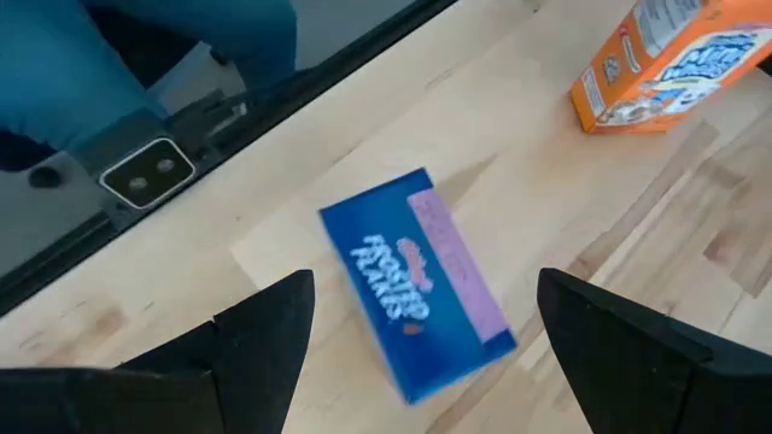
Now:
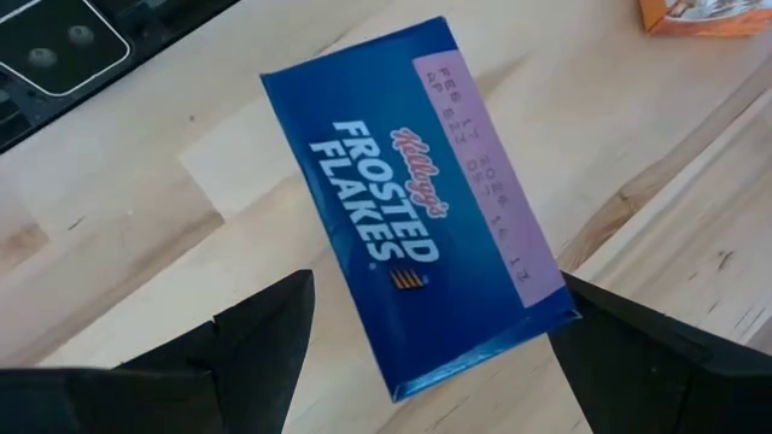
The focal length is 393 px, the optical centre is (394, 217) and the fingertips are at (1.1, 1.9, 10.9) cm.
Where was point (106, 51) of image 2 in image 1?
[179, 173]
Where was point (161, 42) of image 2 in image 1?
[216, 161]
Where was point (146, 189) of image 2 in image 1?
[204, 277]
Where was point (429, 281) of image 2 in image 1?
[423, 330]
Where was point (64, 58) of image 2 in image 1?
[151, 182]
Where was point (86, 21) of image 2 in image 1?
[170, 155]
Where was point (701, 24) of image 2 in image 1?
[625, 126]
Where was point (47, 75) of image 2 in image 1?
[137, 194]
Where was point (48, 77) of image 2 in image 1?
[138, 196]
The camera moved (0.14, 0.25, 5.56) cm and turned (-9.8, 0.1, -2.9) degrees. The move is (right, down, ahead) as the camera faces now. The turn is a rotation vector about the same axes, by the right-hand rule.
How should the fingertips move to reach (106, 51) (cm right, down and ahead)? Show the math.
Same point in image 1: (179, 173)
Lens distortion: small
Without the rotation = (179, 173) rotated by (9.8, -0.1, 2.9) degrees = (174, 91)
Shift in x = 174 - 106 = 68 px
Pixels from centre = 174 - 394 = -220 px
Depth = (focal length * move right - pixels from centre * move ahead) / shift = (393 * 0.14 - (-220) * 5.56) / 68 = (55.02 - (-1223.2)) / 68 = 1278.22 / 68 = 18.8 cm
Right of the camera: about -14.0 cm
Down from the camera: about -8.1 cm
Offset = (right, down, depth) - fingertips = (-14.0, -8.1, 18.8) - (1.1, 1.9, 10.9) = (-15.1, -10.0, 7.9) cm
Between the fingers? no
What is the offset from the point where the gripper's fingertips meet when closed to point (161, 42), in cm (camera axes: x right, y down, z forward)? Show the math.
Same point in image 1: (216, 161)
Lens distortion: small
Without the rotation = (216, 161) rotated by (9.8, -0.1, 2.9) degrees = (213, 80)
Shift in x = 213 - 161 = 52 px
Pixels from centre = 213 - 394 = -181 px
Depth = (focal length * move right - pixels from centre * move ahead) / shift = (393 * 0.14 - (-181) * 5.56) / 52 = (55.02 - (-1006.36)) / 52 = 1061.38 / 52 = 20.4 cm
Right of the camera: about -12.3 cm
Down from the camera: about -9.2 cm
Offset = (right, down, depth) - fingertips = (-12.3, -9.2, 20.4) - (1.1, 1.9, 10.9) = (-13.4, -11.1, 9.5) cm
Between the fingers? no
